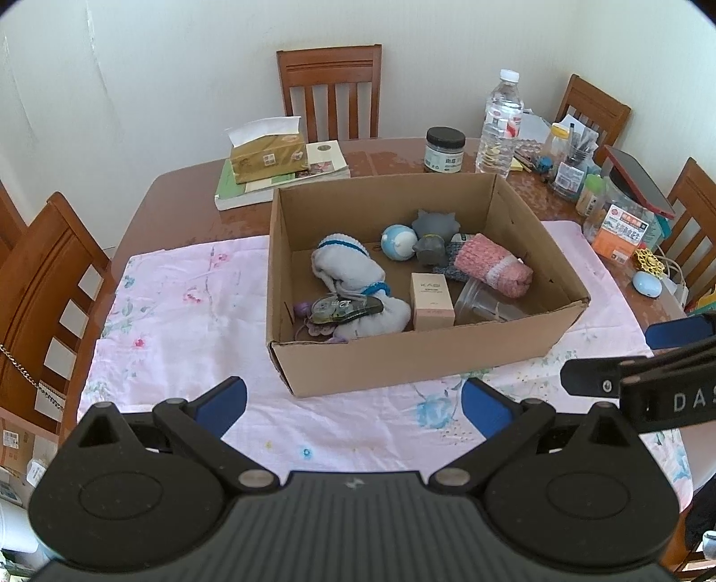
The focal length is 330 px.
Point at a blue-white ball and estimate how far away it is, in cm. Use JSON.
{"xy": [397, 242], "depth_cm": 39.5}
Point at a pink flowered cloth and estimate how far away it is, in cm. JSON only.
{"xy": [179, 305], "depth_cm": 38.9}
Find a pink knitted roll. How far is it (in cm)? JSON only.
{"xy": [494, 264], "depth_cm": 32.7}
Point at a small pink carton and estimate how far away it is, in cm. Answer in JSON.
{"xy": [431, 301], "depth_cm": 34.5}
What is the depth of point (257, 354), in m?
0.35
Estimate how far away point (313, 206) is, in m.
0.39
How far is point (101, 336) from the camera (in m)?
0.36
